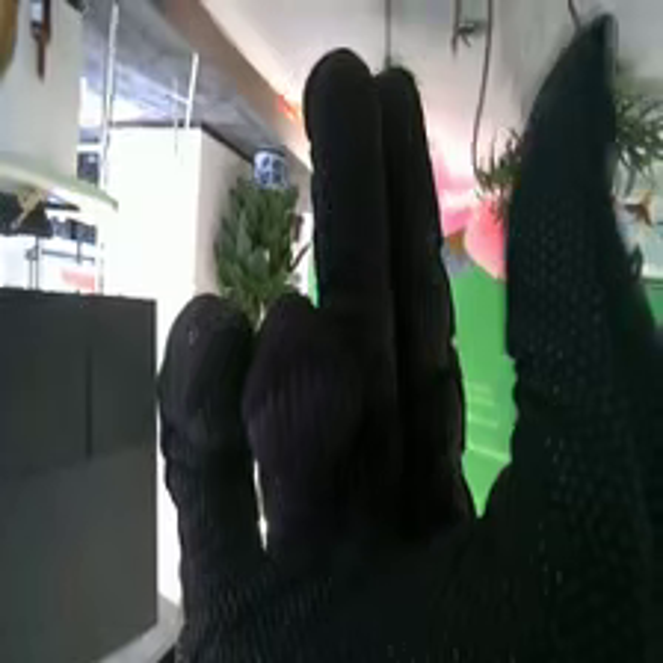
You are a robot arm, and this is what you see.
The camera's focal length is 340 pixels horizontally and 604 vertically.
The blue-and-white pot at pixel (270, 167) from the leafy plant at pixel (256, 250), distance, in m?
It's about 0.471 meters.

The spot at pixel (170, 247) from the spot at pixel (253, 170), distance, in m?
It's about 0.885 meters.

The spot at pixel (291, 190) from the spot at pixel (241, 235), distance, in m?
It's about 0.541 meters.

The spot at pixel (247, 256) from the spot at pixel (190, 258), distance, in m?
It's about 0.481 meters.

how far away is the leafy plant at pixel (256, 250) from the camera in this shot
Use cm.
About 302.3 centimeters from the camera.

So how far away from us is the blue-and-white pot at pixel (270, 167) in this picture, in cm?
311.6 centimeters, roughly.

